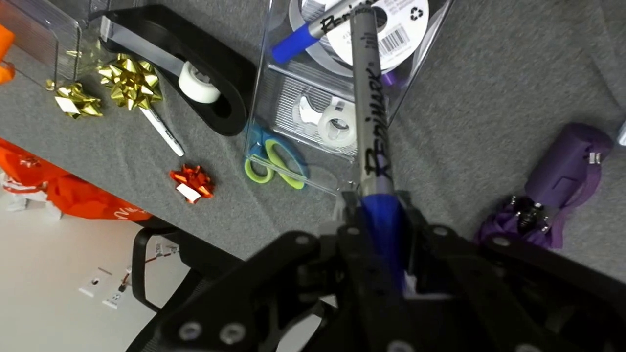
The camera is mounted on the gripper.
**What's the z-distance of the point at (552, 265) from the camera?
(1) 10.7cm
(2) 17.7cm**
(1)

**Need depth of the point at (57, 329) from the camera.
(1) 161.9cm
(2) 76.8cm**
(1)

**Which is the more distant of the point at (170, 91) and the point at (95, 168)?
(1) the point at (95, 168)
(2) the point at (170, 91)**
(1)

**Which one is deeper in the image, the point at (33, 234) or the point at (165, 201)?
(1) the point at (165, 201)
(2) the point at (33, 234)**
(2)

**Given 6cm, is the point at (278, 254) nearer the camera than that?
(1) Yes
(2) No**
(2)

